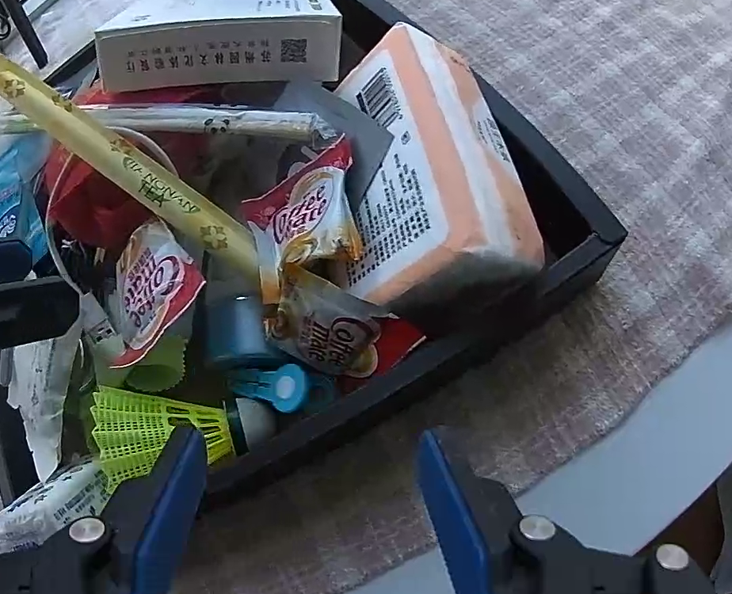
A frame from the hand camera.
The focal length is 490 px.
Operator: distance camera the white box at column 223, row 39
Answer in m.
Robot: 0.213
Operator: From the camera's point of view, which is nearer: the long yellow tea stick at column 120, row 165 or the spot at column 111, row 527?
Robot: spot at column 111, row 527
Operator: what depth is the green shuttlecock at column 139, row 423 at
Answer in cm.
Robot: 19.4
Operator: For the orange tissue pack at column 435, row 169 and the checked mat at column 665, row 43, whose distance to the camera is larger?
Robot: checked mat
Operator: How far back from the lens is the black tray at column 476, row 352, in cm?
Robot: 21.1
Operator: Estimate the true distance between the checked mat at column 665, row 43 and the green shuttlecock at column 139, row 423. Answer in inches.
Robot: 16.4
